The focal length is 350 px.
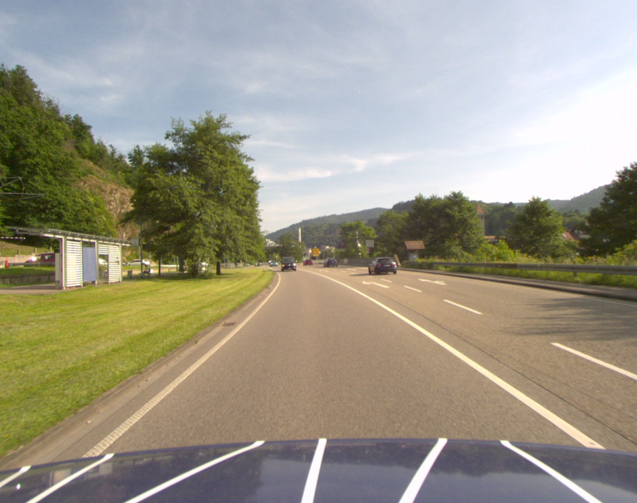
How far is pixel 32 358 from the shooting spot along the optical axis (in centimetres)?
660

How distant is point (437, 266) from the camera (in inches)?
1223

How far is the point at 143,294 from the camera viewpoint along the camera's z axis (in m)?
18.9

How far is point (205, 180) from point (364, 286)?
16.9 meters

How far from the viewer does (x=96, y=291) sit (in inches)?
716

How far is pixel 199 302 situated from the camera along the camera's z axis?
14358mm

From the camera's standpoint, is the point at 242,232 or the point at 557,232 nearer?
the point at 242,232

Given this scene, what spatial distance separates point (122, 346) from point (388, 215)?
64.2 metres

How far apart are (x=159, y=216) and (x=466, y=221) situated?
3947 centimetres

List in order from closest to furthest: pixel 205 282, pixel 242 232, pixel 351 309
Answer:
pixel 351 309, pixel 205 282, pixel 242 232

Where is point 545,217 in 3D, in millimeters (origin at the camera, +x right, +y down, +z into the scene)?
(25468, -3711, 39667)

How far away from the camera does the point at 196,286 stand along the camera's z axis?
80.5ft

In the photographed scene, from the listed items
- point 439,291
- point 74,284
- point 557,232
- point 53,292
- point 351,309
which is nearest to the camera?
point 351,309

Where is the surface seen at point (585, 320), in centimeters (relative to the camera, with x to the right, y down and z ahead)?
(597, 155, 782)

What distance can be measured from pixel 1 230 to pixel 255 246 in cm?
5290

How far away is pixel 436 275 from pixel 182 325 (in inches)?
792

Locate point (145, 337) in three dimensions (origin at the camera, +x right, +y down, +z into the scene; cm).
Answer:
(-382, 190, 786)

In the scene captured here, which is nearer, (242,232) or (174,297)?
(174,297)

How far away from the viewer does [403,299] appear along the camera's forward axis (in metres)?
13.3

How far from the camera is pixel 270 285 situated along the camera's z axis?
21970 millimetres

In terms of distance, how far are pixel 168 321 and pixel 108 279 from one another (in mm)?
14915

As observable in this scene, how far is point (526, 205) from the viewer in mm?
40963

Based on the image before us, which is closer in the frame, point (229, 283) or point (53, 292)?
point (53, 292)
